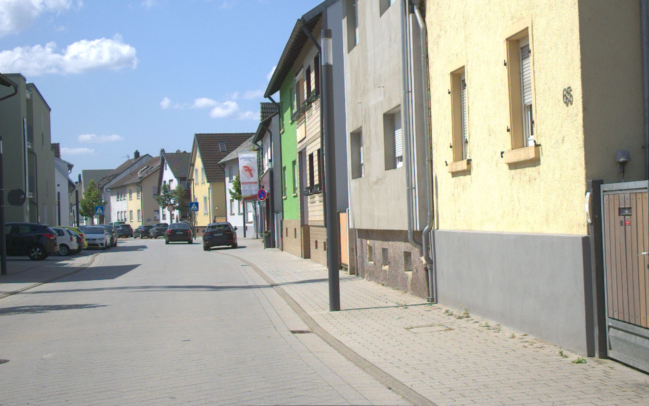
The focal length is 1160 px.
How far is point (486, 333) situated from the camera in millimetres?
14028

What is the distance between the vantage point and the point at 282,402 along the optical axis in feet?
31.5

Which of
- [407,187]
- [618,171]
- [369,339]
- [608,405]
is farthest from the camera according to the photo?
[407,187]

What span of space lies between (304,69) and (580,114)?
32.9m

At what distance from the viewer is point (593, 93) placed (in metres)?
11.3

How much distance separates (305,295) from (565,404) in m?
13.8

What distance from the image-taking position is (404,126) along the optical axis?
22184 mm

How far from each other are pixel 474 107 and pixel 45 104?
58776mm

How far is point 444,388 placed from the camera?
10050 mm

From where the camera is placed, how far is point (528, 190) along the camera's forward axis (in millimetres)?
13700

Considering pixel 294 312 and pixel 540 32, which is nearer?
pixel 540 32

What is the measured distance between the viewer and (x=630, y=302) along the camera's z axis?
10646 millimetres

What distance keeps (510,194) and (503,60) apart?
5.50ft

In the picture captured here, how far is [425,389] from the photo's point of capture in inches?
401

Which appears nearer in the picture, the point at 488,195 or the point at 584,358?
the point at 584,358

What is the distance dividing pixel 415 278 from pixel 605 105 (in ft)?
33.3

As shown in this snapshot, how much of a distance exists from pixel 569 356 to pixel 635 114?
2448mm

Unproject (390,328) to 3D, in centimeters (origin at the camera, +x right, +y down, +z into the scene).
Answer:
(92, 173, 1567)

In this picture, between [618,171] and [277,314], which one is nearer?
[618,171]

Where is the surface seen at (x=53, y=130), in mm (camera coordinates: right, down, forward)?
(-17640, -4448, 75951)

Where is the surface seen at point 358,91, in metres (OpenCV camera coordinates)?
(0.84, -2.51, 27.24)

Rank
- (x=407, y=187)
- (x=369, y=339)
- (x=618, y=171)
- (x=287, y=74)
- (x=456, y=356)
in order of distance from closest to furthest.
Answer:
(x=618, y=171) → (x=456, y=356) → (x=369, y=339) → (x=407, y=187) → (x=287, y=74)

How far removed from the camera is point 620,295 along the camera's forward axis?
10.9 m
